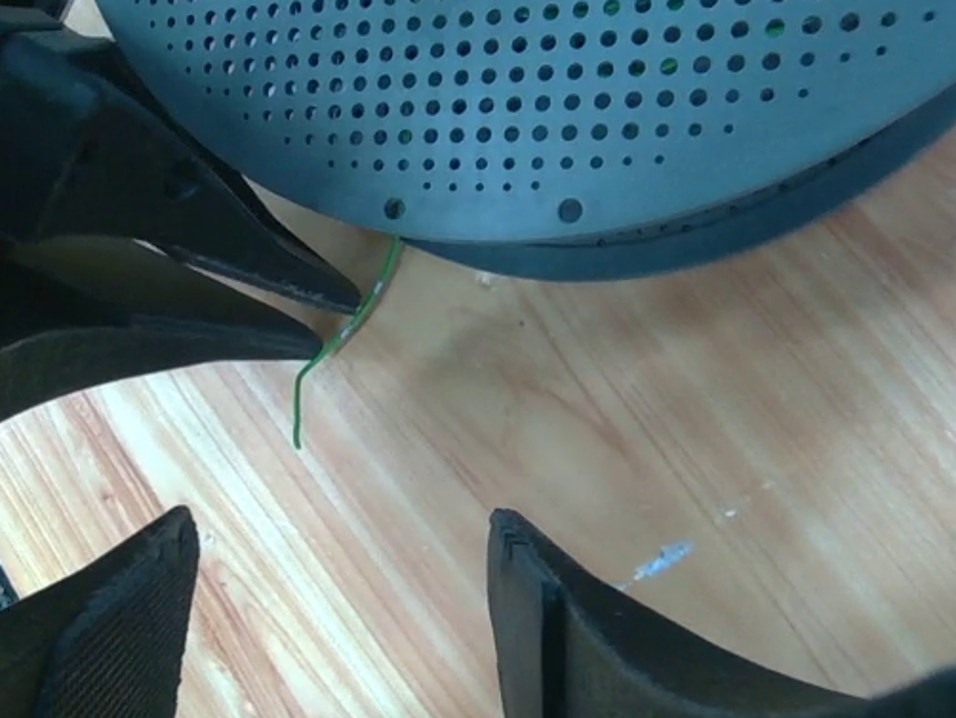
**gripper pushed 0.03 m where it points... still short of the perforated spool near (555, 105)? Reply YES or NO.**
YES

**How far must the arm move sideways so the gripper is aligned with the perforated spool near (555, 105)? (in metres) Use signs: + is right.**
0.035

